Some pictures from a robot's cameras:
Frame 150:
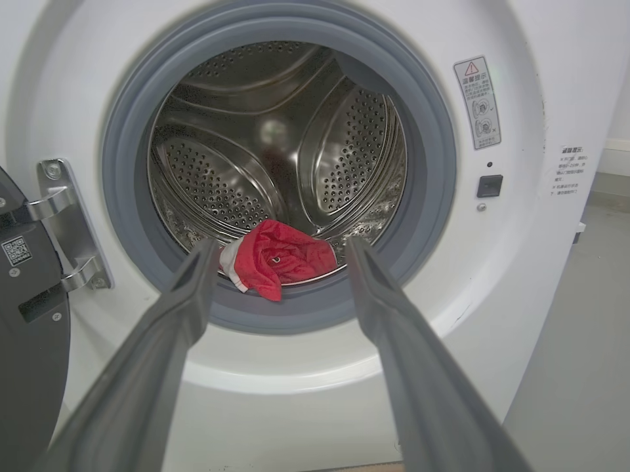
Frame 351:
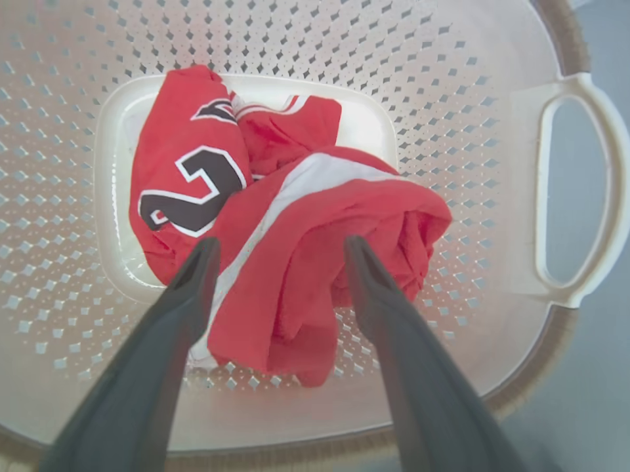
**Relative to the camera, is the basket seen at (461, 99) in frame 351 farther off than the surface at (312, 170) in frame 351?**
yes

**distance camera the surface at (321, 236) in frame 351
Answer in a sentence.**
The surface at (321, 236) in frame 351 has a depth from the camera of 0.154 m.

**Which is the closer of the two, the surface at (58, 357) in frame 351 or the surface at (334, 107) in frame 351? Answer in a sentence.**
Weighing the surface at (58, 357) in frame 351 against the surface at (334, 107) in frame 351 for camera distance, the nearer is the surface at (58, 357) in frame 351.

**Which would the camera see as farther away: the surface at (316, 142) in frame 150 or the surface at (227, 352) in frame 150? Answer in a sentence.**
Between the surface at (227, 352) in frame 150 and the surface at (316, 142) in frame 150, the one that lies farther from the camera is the surface at (316, 142) in frame 150.

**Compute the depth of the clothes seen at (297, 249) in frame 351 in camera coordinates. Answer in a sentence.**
Relative to the camera, the clothes seen at (297, 249) in frame 351 sits at a depth of 0.147 m.

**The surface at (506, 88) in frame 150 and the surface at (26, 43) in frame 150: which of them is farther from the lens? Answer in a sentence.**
Comparing the surface at (26, 43) in frame 150 and the surface at (506, 88) in frame 150, the more distant object is the surface at (506, 88) in frame 150.

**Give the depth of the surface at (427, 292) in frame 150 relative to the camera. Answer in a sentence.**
The camera is separated from the surface at (427, 292) in frame 150 by 0.393 m.

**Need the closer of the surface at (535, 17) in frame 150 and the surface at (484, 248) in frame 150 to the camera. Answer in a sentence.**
Looking at the surface at (535, 17) in frame 150 and the surface at (484, 248) in frame 150, the camera sits closer to the surface at (535, 17) in frame 150.

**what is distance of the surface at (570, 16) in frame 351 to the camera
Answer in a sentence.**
From where the picture was taken, the surface at (570, 16) in frame 351 is about 0.161 m away.

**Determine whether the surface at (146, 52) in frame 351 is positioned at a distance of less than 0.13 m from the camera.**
no

